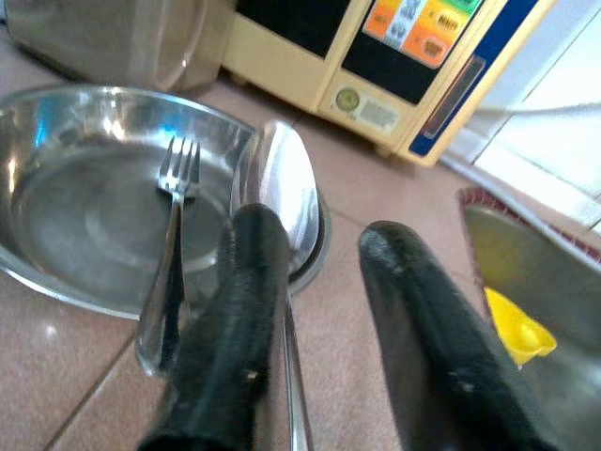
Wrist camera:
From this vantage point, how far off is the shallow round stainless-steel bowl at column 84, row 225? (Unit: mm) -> 174 millimeters
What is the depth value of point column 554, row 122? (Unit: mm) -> 452 millimeters
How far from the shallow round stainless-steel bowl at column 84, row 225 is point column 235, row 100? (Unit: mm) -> 192 millimeters
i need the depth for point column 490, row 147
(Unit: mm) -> 480 millimeters
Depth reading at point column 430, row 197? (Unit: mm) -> 356 millimeters
